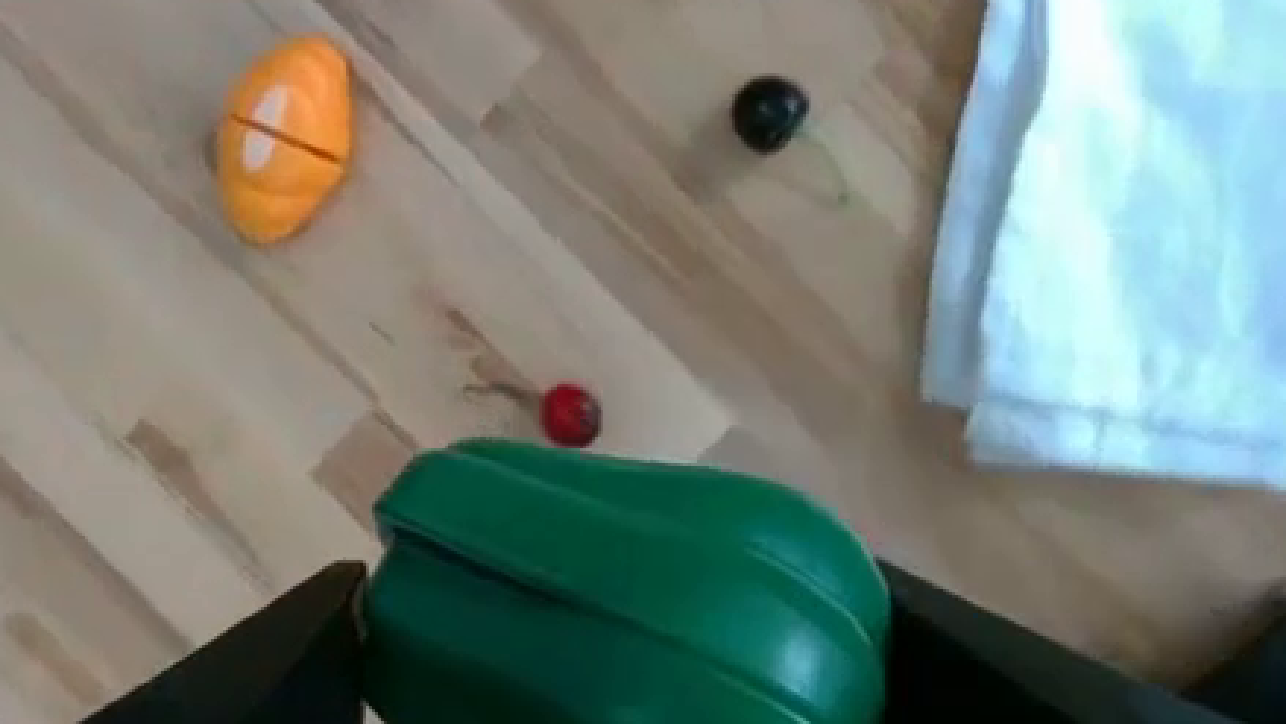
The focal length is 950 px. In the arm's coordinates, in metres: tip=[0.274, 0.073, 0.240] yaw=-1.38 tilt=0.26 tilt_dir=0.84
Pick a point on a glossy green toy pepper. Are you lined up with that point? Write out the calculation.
Glossy green toy pepper: pixel (631, 608)
Where the gripper would land: (619, 600)
Gap right in the image ≈ 0.002 m
Gap up in the image ≈ 0.008 m
Image right, in the arm's axes = (cos(yaw), sin(yaw)) = (cos(-1.38), sin(-1.38)) = (0.190, -0.982)
Image up, in the arm's axes = (-sin(yaw), cos(yaw)) = (0.982, 0.190)
Move = gap right · image right + gap up · image up = 0.002 · (0.190, -0.982) + 0.008 · (0.982, 0.190) = (0.008, 0.000) m
Goal = tip + move = (0.274, 0.073) + (0.008, 0.000) = (0.282, 0.073) m
Length of the move = √(0.008² + 0.000²) = 0.008 m
Lined up (within 0.02 m)? 0.008 < 0.02, so yes
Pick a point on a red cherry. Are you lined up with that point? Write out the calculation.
Red cherry: pixel (572, 408)
Where the gripper would land: (619, 600)
Gap right in the image ≈ -0.033 m
Gap up in the image ≈ -0.006 m (measured in the arm's xy plane; from this camera angle, the point appears above the landing spot)
Image right, in the arm's axes = (cos(yaw), sin(yaw)) = (cos(-1.38), sin(-1.38)) = (0.190, -0.982)
Image up, in the arm's axes = (-sin(yaw), cos(yaw)) = (0.982, 0.190)
Move = gap right · image right + gap up · image up = -0.033 · (0.190, -0.982) + (-0.006) · (0.982, 0.190) = (-0.012, 0.031) m
Goal = tip + move = (0.274, 0.073) + (-0.012, 0.031) = (0.262, 0.104) m
Length of the move = √((-0.012)² + 0.031²) = 0.033 m
Lined up (within 0.02 m)? 0.033 ≥ 0.02, so no
